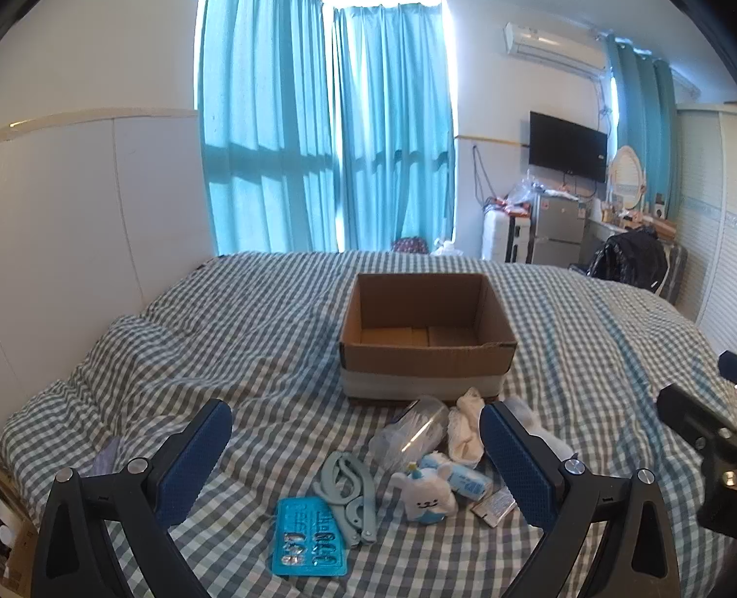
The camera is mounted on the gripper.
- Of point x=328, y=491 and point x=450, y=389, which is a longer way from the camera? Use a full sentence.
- From the camera's viewpoint, the farther of point x=328, y=491 and point x=450, y=389 is point x=450, y=389.
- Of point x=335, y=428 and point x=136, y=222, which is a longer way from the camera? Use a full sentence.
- From the camera's viewpoint, the farther of point x=335, y=428 and point x=136, y=222 is point x=136, y=222.
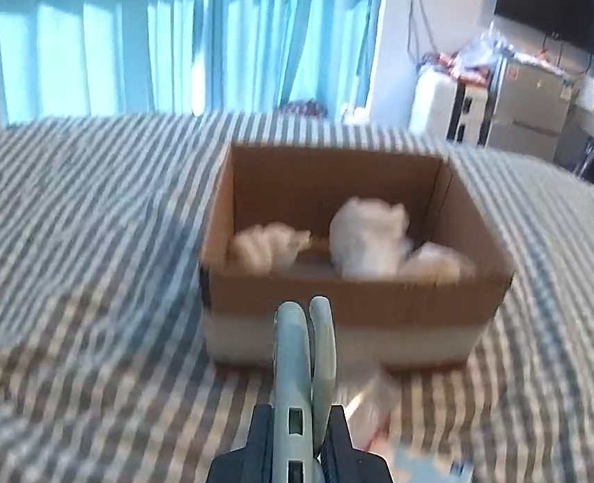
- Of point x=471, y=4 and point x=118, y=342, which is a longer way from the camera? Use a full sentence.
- From the camera's viewpoint, the farther of point x=471, y=4 and point x=118, y=342 is point x=471, y=4.
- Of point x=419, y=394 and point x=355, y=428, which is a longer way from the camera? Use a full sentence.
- From the camera's viewpoint, the farther of point x=419, y=394 and point x=355, y=428 is point x=419, y=394.
